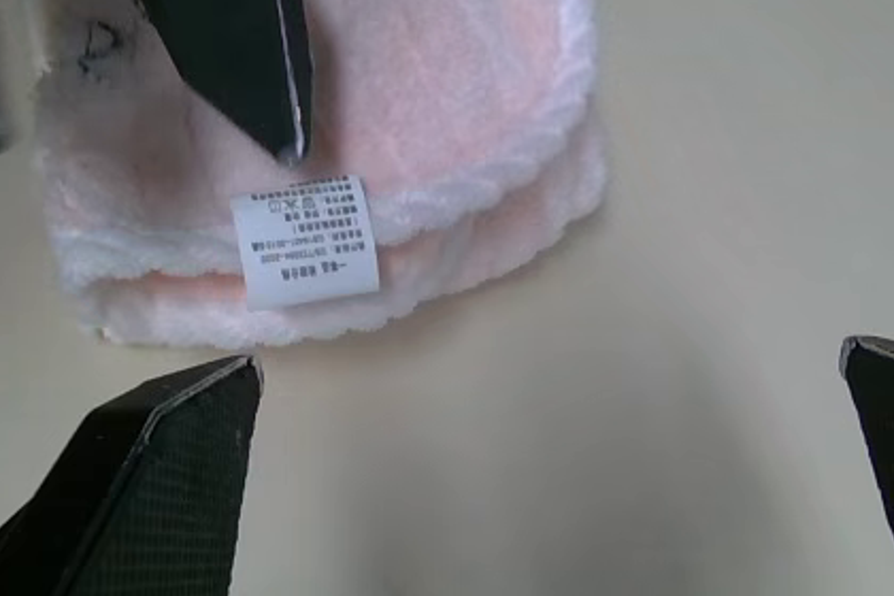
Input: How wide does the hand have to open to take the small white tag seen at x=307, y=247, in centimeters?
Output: About 2.6 centimeters.
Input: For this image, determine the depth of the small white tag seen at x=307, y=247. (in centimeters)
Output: About 17.0 centimeters.
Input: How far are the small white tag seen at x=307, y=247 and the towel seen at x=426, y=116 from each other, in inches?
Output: About 2.2 inches.
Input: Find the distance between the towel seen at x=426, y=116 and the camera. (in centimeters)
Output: About 20.6 centimeters.
